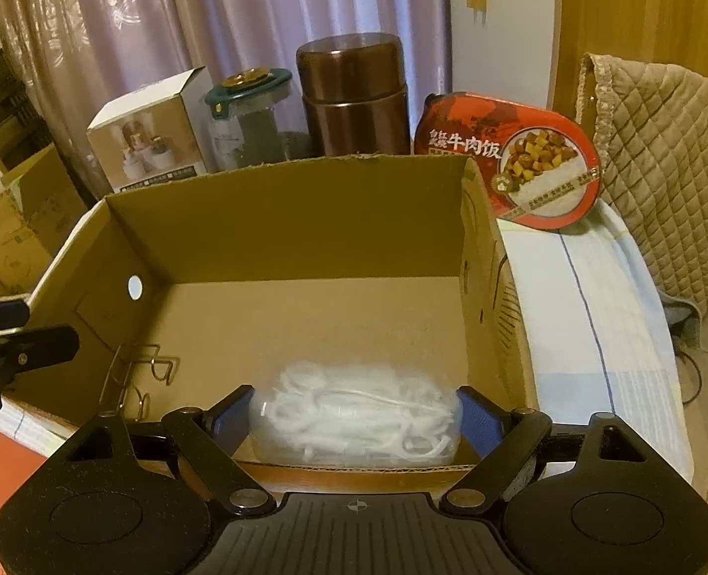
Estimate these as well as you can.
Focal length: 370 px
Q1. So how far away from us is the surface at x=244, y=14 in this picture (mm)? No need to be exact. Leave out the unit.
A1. 933

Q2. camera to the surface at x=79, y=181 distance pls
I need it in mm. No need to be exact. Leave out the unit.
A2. 1410

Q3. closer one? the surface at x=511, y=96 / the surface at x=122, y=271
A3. surface at x=122, y=271

